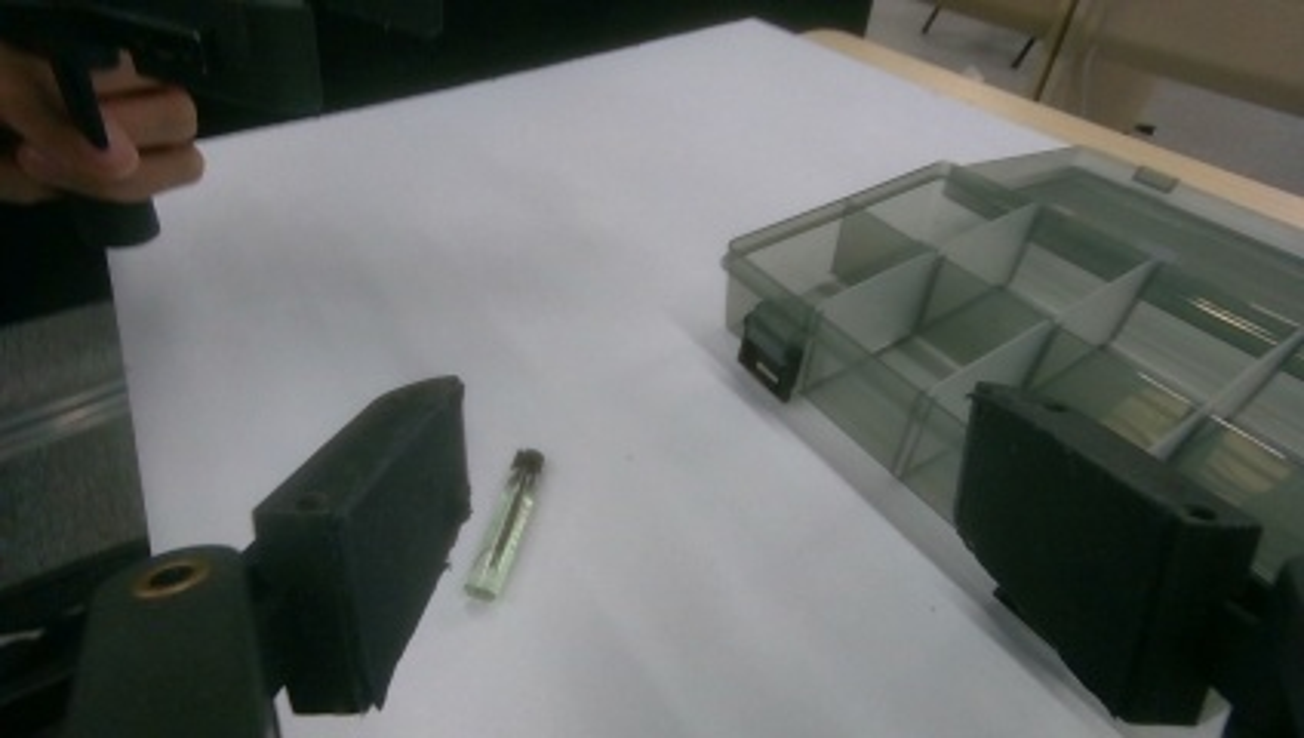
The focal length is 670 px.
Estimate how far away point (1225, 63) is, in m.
1.251
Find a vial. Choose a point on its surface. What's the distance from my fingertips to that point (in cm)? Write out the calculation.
Where the fingertips would meet: pixel (703, 407), depth ~ 11.2 cm
Vial: pixel (508, 524), depth ~ 20.7 cm
Forward = object depth - fingertip depth = 20.7 - 11.2 = 9.5 cm
Right of the fingertips ~ -5.3 cm
Down from the fingertips ~ 4.2 cm
Distance = sqrt(forward**2 + right**2 + down**2) = sqrt(9.5**2 + (-5.3)**2 + 4.2**2) = 11.7 cm
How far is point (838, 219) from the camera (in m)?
0.280
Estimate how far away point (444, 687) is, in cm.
17.6
